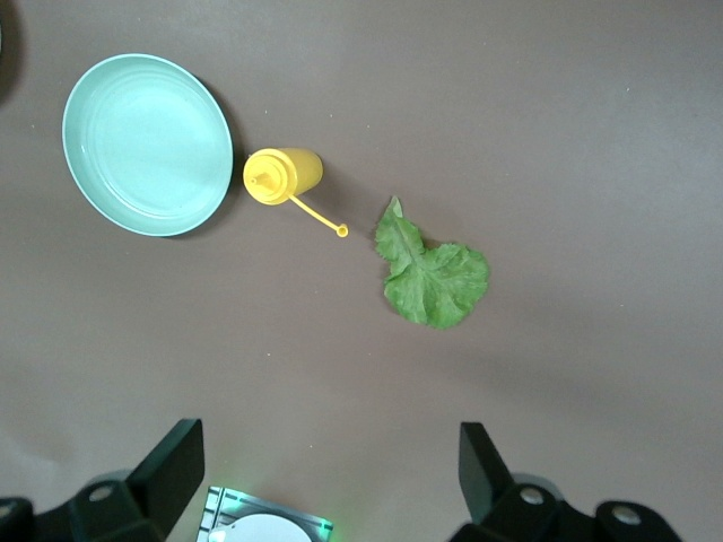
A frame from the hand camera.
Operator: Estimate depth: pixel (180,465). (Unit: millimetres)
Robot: 131 millimetres
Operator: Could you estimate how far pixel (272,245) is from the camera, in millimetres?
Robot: 539 millimetres
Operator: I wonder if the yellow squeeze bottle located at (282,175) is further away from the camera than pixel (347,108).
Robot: no
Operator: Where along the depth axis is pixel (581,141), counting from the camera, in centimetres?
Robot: 47.7 centimetres
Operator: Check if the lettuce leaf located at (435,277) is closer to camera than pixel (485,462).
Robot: no
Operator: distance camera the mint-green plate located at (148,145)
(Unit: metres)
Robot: 0.509 metres
